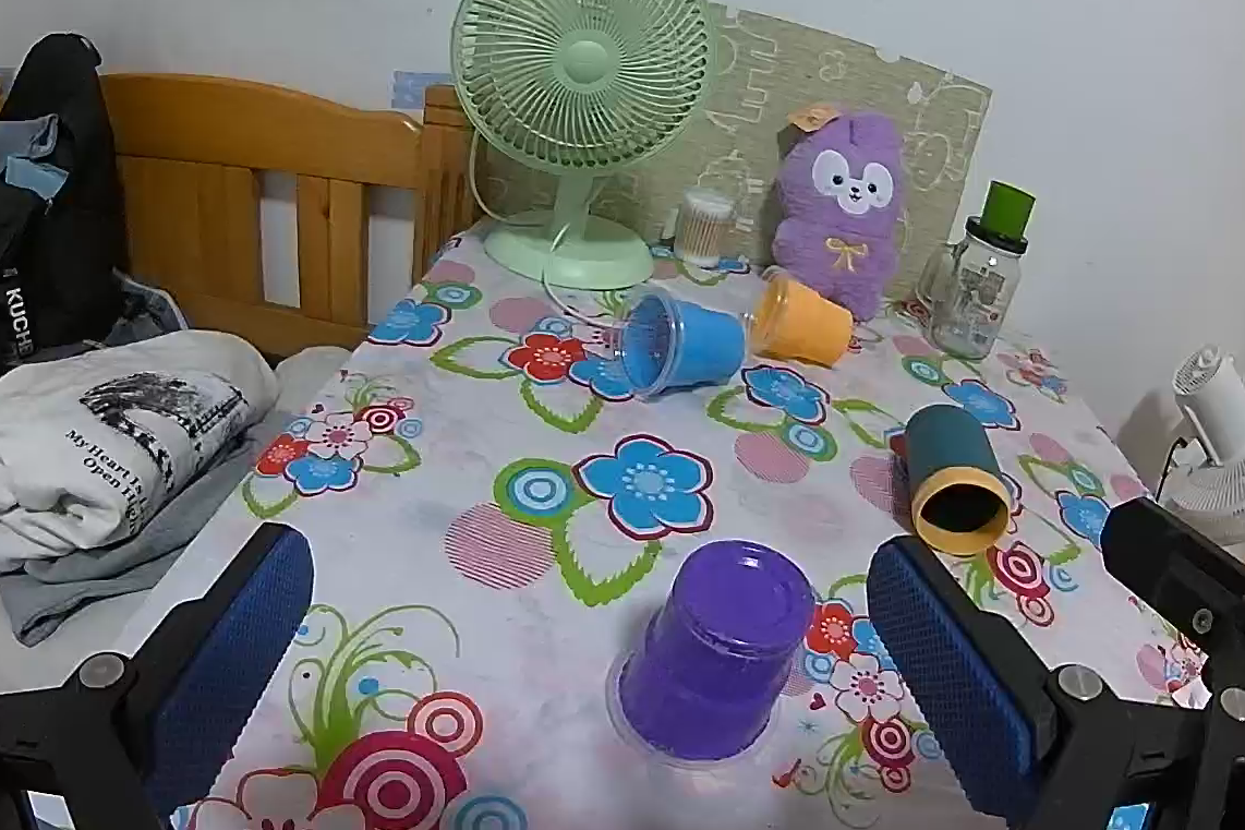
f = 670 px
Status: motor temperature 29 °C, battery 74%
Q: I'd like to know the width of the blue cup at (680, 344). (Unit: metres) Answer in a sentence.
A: Side to side, the width of the blue cup at (680, 344) is about 0.066m.
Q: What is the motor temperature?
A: The motor temperature is 29 °C.
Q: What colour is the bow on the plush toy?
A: Yellow
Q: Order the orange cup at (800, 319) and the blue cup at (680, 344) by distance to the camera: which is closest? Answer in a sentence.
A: Checking the orange cup at (800, 319) against the blue cup at (680, 344), the one with less depth is the blue cup.
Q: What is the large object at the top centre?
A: It is a light green electric fan.
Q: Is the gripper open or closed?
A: Open
